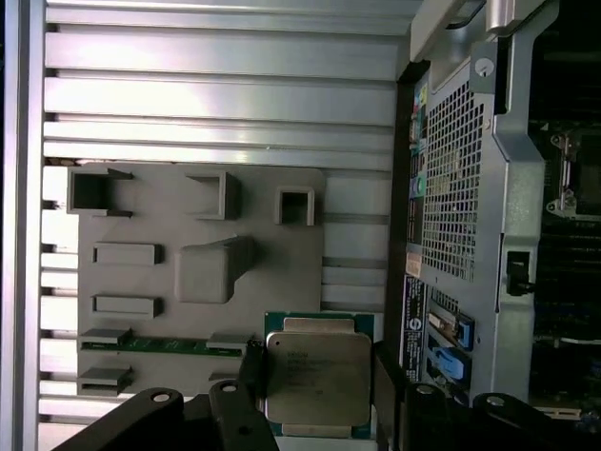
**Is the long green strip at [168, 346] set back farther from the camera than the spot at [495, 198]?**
yes

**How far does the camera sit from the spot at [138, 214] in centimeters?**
33.2 cm

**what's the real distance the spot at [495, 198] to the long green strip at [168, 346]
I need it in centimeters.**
27.5 cm

